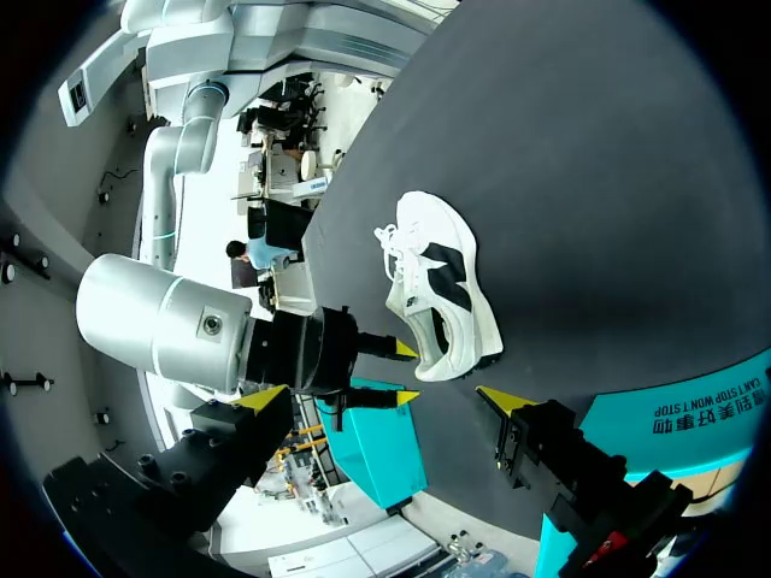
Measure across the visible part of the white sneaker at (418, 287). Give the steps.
Physical size ≈ 12.7 cm
Opposite edges: (387, 296), (475, 273)
Apparent size = sqrt((475 - 387)^2 + (296 - 273)^2) = 91 px
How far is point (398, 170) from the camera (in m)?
0.471
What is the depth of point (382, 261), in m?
0.567
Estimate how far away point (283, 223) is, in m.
2.025
